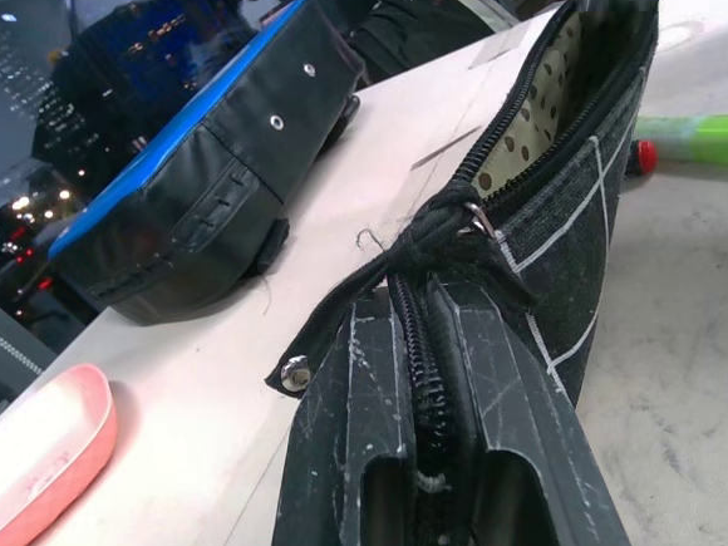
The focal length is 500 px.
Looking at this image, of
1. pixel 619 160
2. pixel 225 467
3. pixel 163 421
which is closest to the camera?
pixel 619 160

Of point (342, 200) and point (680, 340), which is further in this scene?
point (342, 200)

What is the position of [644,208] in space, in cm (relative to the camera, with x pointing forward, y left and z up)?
(24.3, -13.8, 3.1)

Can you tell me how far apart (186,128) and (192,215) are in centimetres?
7.1

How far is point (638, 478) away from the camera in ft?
0.495

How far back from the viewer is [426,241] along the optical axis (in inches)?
3.65

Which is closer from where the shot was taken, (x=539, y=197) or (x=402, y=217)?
(x=539, y=197)

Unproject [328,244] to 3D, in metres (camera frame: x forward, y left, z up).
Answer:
(0.403, 0.029, 0.023)

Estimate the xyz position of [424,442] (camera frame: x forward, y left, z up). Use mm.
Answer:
(63, -8, -22)

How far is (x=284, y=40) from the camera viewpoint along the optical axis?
47.8 centimetres

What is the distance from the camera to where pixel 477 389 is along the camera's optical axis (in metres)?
0.062

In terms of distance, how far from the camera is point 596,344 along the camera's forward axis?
0.197 meters

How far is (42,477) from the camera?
0.344 meters

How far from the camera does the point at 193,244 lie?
36.8 centimetres

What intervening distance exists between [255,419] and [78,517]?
12.7cm

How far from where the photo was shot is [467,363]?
6.6 centimetres

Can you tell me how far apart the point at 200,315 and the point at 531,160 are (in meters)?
0.357

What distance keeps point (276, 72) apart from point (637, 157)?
1.061 feet

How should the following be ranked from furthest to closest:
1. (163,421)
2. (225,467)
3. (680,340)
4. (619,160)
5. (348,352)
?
(163,421), (225,467), (680,340), (619,160), (348,352)

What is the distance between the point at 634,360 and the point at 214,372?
0.858 ft

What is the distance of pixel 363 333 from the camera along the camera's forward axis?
73mm

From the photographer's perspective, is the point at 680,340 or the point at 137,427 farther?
the point at 137,427

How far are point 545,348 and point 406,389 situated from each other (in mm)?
60
